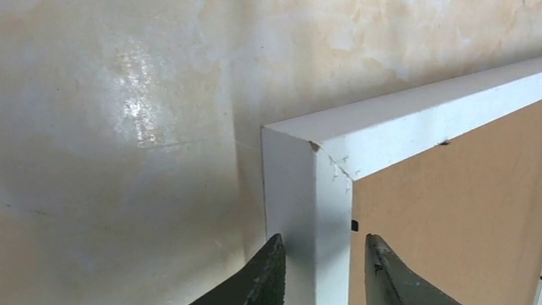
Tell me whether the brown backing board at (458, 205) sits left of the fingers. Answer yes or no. No
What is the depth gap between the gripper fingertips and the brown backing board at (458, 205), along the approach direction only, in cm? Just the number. 7.5
